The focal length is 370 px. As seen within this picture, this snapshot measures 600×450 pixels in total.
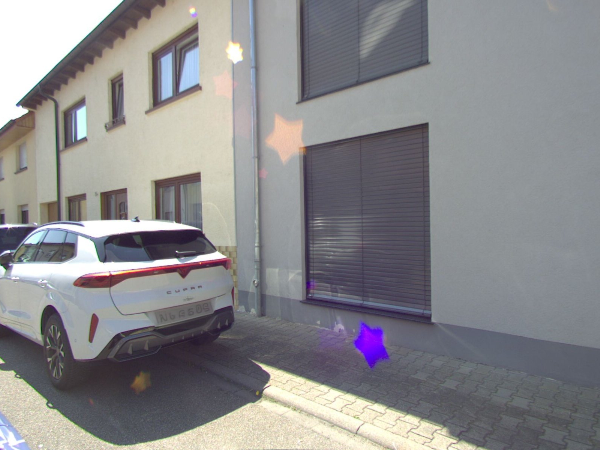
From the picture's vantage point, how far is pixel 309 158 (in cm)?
547

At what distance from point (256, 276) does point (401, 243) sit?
2378mm

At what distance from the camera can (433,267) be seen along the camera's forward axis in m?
4.37

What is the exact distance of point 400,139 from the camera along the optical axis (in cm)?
457

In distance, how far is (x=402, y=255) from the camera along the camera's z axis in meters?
4.61

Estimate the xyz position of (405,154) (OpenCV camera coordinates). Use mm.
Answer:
(1261, -820, 4525)

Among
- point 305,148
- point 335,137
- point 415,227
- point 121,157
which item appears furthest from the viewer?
point 121,157

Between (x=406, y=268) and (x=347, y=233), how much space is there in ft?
3.04

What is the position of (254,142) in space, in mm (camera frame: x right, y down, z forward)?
(-728, -1269, 5916)

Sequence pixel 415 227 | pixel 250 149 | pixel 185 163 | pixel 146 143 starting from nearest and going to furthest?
pixel 415 227 → pixel 250 149 → pixel 185 163 → pixel 146 143

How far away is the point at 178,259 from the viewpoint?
3.65 meters

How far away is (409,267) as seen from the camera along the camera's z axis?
14.9 feet

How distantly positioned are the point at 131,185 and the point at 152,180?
1028 millimetres

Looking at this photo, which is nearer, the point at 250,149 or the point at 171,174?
the point at 250,149

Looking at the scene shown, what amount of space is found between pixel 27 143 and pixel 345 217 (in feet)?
53.2

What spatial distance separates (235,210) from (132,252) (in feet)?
9.92

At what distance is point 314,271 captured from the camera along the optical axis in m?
5.50

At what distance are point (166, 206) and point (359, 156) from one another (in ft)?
18.7

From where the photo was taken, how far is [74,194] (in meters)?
11.7

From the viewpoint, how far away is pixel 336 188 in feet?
16.9

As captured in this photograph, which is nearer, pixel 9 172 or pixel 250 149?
pixel 250 149

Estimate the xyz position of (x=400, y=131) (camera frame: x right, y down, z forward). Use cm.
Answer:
(121, -110, 455)

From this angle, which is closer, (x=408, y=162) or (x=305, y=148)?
(x=408, y=162)
